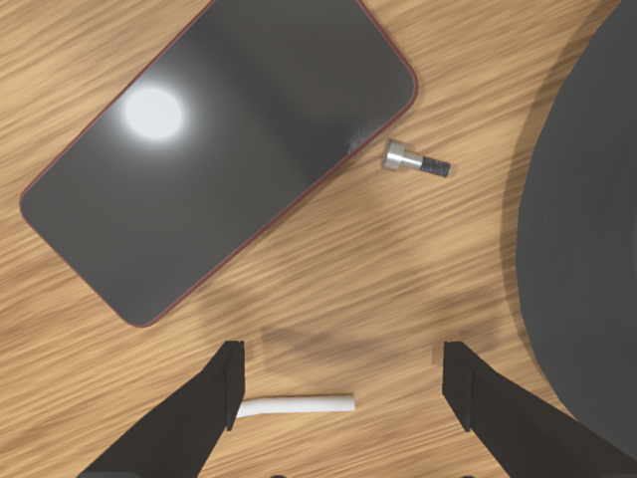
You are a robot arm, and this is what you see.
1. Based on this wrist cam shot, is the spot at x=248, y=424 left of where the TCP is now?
Yep.
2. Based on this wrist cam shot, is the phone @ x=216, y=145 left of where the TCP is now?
Yep.
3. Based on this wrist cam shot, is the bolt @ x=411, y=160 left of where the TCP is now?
Nope.
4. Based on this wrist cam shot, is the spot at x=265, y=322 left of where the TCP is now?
Yep.
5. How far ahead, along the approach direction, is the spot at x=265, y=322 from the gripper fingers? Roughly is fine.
About 2 cm along the axis.
